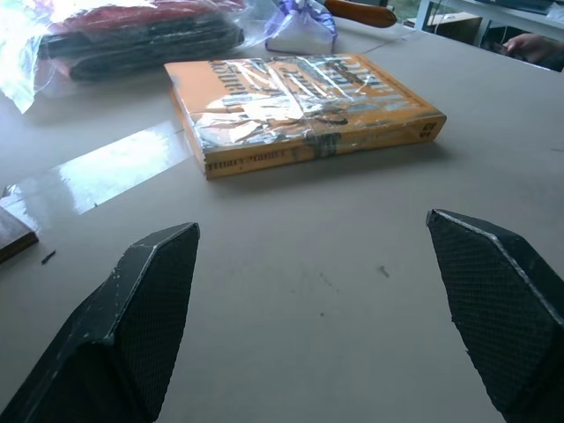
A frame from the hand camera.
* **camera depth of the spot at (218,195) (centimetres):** 24.7
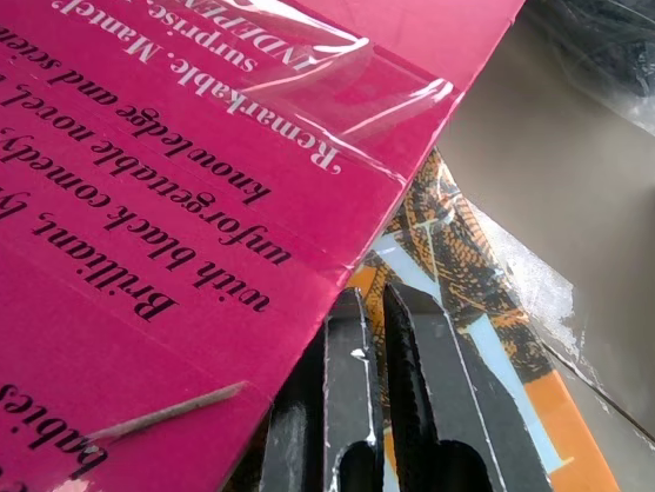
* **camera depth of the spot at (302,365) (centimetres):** 7.2
